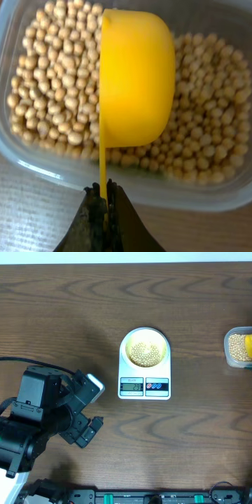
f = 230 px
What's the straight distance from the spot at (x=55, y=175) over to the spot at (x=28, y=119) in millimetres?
35 mm
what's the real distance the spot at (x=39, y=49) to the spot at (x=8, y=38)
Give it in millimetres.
17 mm
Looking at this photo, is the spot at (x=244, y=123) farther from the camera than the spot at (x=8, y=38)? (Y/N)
Y
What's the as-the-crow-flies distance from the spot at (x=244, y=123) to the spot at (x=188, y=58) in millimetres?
51 mm
